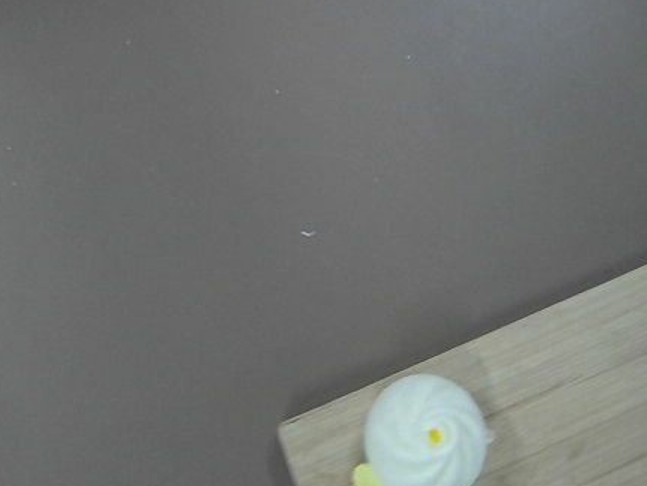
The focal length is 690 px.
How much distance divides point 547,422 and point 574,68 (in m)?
0.227

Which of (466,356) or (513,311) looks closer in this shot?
(466,356)

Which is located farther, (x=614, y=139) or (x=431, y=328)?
(x=614, y=139)

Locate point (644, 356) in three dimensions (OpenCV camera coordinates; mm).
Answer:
(161, 57, 351)

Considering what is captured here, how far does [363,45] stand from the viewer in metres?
0.432

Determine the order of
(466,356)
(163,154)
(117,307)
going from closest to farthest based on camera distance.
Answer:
1. (466,356)
2. (117,307)
3. (163,154)

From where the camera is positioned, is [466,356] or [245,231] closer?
[466,356]

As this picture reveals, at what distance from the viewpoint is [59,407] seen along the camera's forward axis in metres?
0.359

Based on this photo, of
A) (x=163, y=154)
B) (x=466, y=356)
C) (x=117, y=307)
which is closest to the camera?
(x=466, y=356)

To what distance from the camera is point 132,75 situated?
415mm

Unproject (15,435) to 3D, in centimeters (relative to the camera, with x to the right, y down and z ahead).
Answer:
(-15.4, 9.6, 35.4)

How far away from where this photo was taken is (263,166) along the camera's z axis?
1.328ft

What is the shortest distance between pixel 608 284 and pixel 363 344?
132 millimetres

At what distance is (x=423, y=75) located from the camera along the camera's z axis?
0.429 metres

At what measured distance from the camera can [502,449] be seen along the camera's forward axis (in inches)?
13.11

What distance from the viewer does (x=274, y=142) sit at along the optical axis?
16.12 inches

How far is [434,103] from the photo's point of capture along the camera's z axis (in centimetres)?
42.4

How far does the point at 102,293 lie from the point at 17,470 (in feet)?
0.310

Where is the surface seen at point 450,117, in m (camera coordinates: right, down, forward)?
(0.078, -0.077, 0.422)

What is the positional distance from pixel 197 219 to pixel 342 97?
11.5cm

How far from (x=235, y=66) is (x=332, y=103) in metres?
0.064

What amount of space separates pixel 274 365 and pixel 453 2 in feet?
0.848

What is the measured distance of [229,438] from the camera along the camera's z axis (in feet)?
1.177
